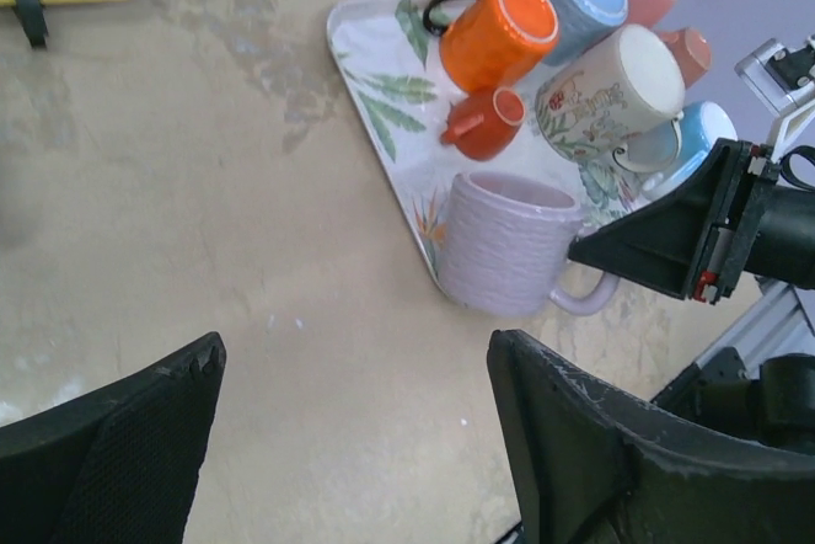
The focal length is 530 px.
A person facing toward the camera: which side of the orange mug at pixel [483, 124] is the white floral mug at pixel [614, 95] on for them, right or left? left
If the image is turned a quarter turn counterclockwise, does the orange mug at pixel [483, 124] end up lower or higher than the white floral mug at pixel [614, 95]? lower
